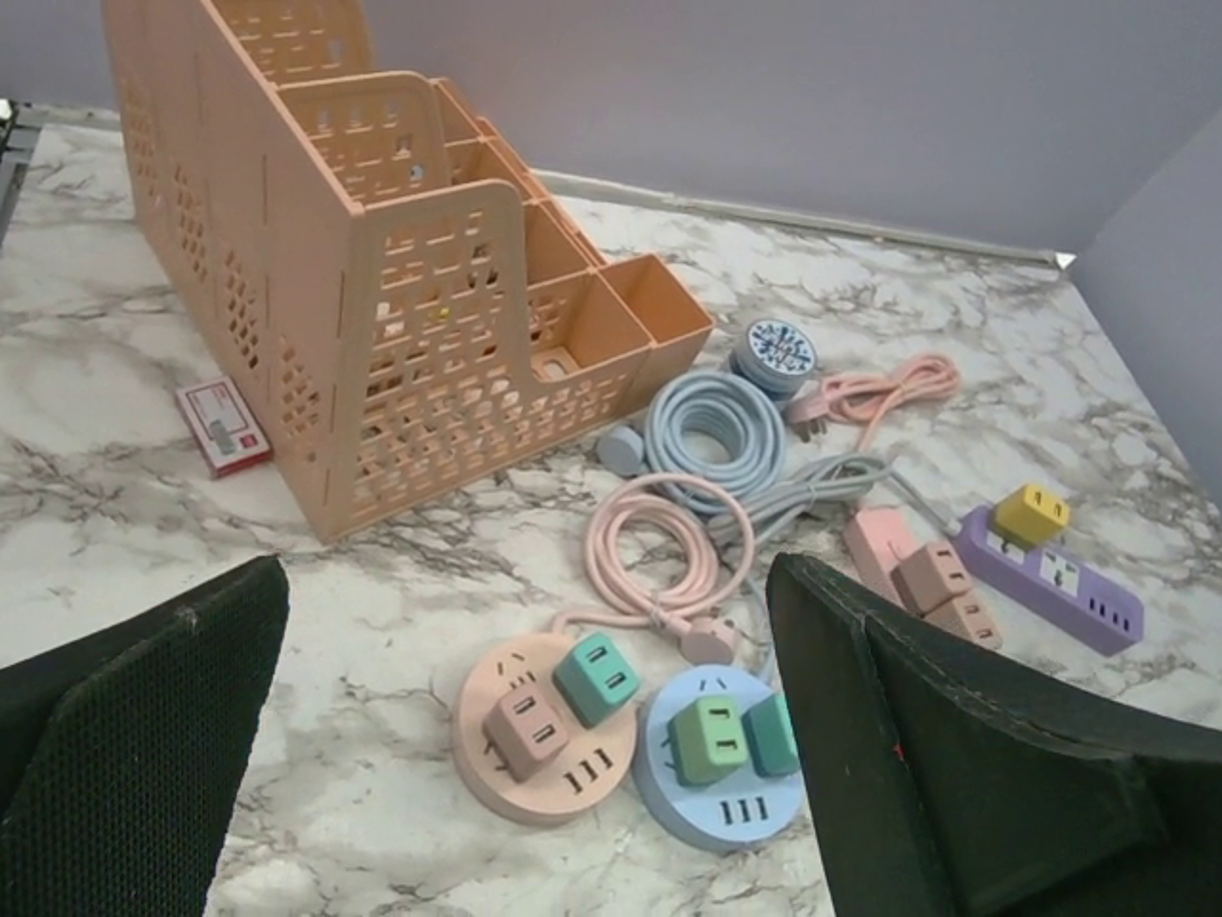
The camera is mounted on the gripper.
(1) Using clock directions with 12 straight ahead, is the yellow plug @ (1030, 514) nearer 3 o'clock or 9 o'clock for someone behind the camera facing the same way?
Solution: 3 o'clock
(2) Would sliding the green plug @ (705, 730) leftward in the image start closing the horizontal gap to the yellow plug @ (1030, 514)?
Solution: no
